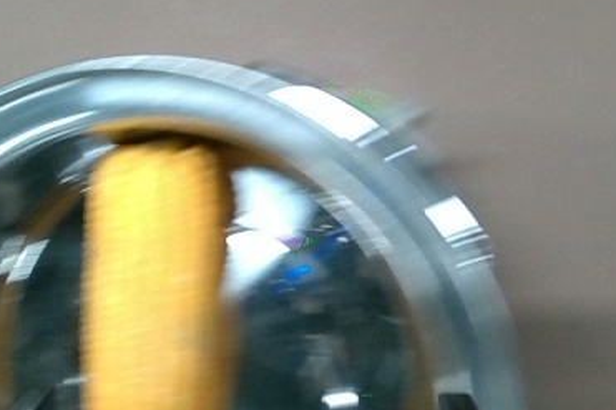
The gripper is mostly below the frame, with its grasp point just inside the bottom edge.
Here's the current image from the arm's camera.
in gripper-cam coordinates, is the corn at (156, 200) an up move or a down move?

up

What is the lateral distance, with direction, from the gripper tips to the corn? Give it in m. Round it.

left: 0.03

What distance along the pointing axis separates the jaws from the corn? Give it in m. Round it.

0.05

